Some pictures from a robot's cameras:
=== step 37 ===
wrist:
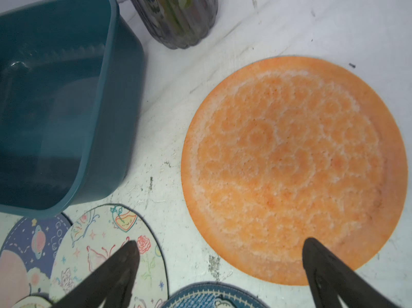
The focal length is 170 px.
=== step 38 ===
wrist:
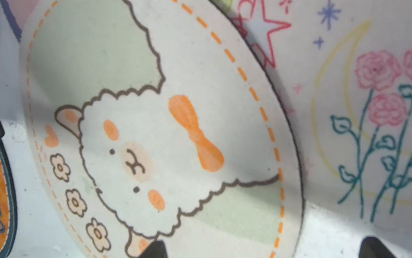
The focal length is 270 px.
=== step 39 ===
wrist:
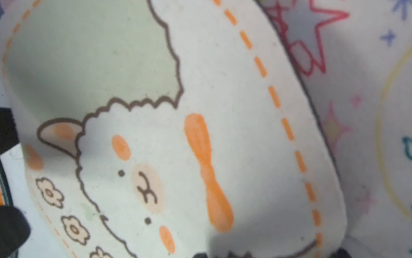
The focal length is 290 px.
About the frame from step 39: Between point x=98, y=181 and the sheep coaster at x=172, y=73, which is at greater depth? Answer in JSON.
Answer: {"result": "point x=98, y=181"}
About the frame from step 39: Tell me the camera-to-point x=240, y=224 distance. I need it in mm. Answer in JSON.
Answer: {"result_mm": 105}
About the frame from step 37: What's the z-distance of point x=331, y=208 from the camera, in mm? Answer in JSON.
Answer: {"result_mm": 153}
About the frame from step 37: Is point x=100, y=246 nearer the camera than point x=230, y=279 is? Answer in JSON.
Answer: {"result": false}
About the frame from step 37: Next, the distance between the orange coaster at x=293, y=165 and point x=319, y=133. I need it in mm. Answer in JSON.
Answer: {"result_mm": 40}
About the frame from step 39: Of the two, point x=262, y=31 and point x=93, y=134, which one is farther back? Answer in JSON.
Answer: {"result": "point x=93, y=134"}
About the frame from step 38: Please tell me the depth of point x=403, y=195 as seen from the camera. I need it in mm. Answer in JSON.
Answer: {"result_mm": 89}
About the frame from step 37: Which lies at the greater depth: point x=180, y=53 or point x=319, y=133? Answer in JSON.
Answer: {"result": "point x=180, y=53"}
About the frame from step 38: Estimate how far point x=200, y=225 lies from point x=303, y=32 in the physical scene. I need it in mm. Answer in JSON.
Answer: {"result_mm": 103}
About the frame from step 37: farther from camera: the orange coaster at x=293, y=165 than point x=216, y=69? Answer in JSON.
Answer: {"result": false}
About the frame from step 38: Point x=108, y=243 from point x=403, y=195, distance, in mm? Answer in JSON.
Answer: {"result_mm": 172}
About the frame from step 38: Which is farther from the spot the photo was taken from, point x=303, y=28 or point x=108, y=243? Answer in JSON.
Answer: {"result": "point x=108, y=243"}
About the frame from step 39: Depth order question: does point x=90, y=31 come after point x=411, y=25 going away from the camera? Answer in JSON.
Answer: {"result": true}
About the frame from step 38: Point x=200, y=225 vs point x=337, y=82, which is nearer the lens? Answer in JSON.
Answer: {"result": "point x=337, y=82"}
